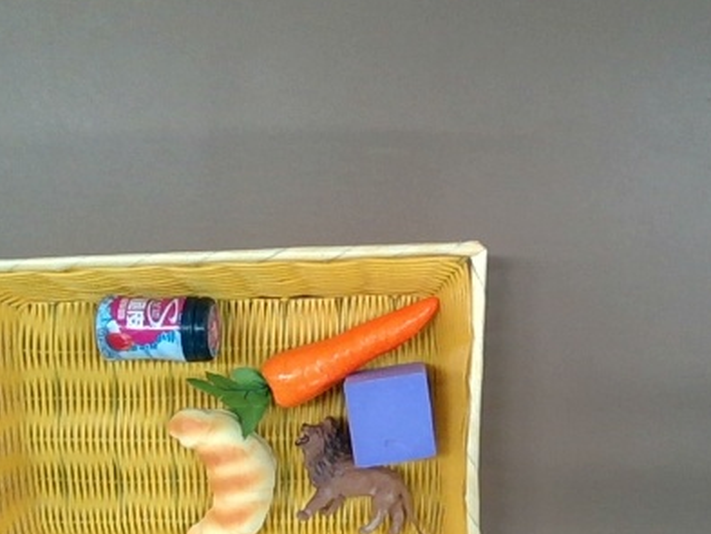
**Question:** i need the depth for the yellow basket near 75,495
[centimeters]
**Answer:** Around 56.6 centimeters.

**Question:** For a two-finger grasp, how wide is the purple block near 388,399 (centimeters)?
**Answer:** 5.8 centimeters, roughly.

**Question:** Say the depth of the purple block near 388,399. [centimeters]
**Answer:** Roughly 49.6 centimeters from the viewpoint.

